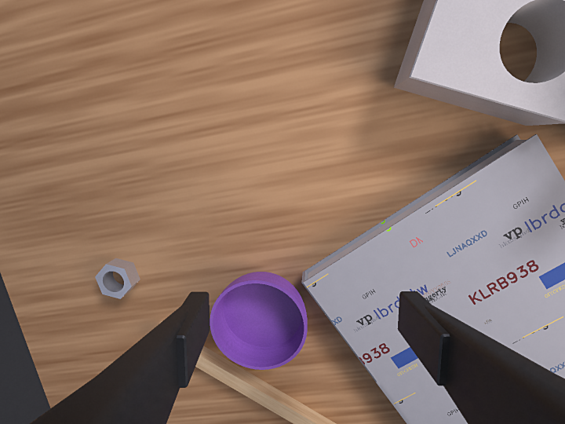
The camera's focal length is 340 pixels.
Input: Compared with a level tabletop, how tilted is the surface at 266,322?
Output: 0 deg
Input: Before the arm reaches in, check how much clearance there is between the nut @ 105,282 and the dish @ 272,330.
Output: 50 millimeters
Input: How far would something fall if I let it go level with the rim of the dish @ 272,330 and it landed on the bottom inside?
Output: 16 millimeters
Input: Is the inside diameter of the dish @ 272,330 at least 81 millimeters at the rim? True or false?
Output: false
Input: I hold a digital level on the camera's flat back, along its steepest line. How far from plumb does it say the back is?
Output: 77 deg
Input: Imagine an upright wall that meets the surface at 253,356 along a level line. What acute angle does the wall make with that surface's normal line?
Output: 84 deg
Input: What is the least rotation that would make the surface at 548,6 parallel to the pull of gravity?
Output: 0 deg
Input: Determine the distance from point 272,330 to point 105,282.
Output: 101 millimeters
